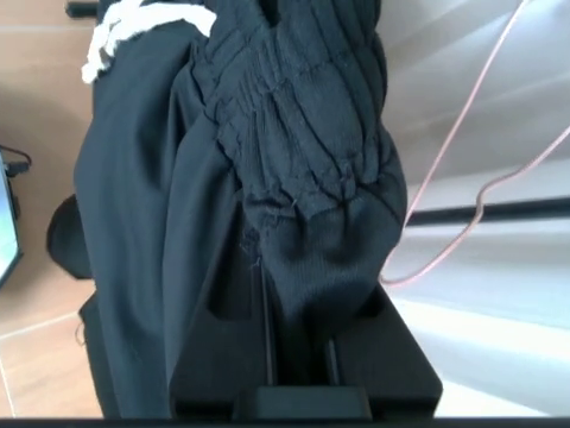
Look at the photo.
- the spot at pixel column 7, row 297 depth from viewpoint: 93.6 cm
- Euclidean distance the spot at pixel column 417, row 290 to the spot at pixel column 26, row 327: 97.7 cm
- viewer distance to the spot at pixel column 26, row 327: 95.5 cm
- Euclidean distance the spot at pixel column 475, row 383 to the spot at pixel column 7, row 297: 109.3 cm
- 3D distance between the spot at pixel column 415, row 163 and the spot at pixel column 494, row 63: 21.1 cm
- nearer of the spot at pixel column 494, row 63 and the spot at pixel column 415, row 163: the spot at pixel column 494, row 63
